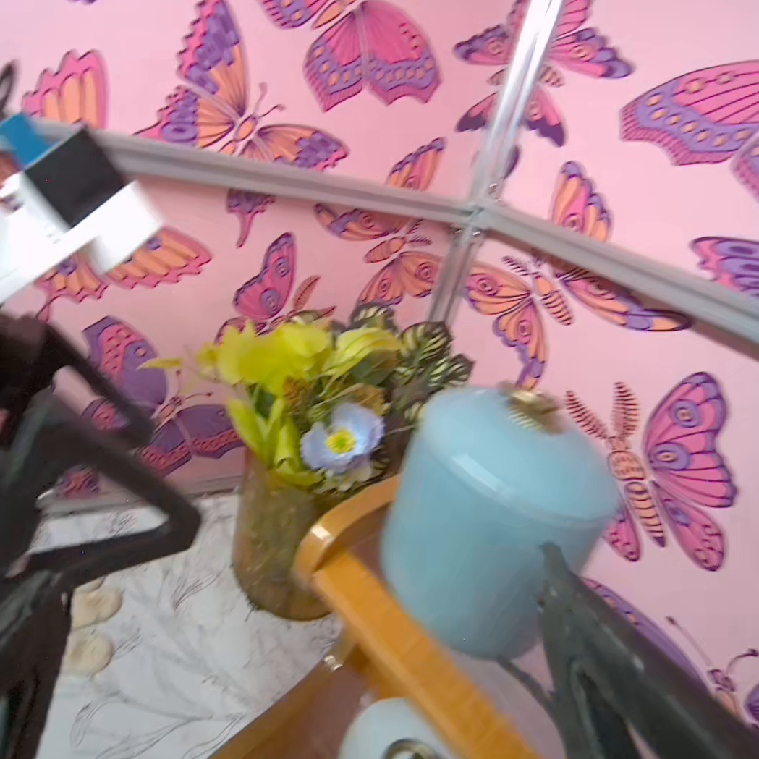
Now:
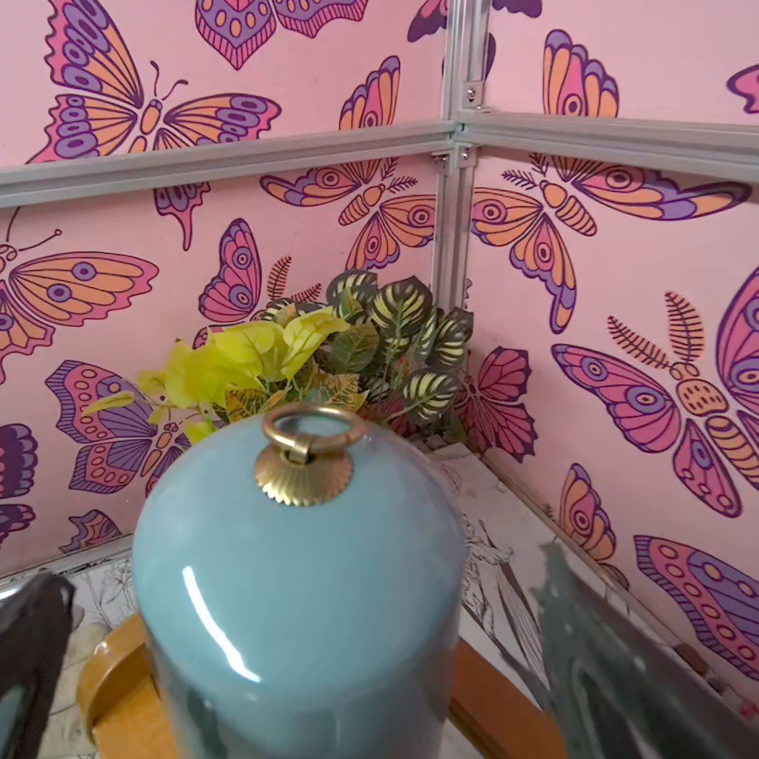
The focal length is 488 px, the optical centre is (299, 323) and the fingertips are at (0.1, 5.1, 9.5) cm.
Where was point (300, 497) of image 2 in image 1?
[541, 428]
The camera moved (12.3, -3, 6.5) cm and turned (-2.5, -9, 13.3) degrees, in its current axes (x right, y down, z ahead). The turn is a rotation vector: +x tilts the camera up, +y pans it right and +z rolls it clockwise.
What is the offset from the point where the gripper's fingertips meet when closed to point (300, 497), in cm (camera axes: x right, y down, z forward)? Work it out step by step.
In image 1: (541, 428)
Lens distortion: small
Corrected for the turn = (541, 428) rotated by (2.5, 9, -13.3) degrees = (661, 342)
Disparity in x = 661 - 300 = 361 px
Pixels from centre = 661 - 299 = 362 px
Depth = (focal length * move right - pixels from centre * move ahead) / disparity = (488 * 12.3 - 362 * 6.5) / 361 = (6002.4 - 2353) / 361 = 3649.4 / 361 = 10.1 cm
Right of the camera: about 0.0 cm
Down from the camera: about 3.4 cm
From the fingertips = (right, down, depth) - fingertips = (0.0, 3.4, 10.1) - (0.1, 5.1, 9.5) = (-0.1, -1.7, 0.6) cm
If I closed now, would that point be between the fingertips? maybe
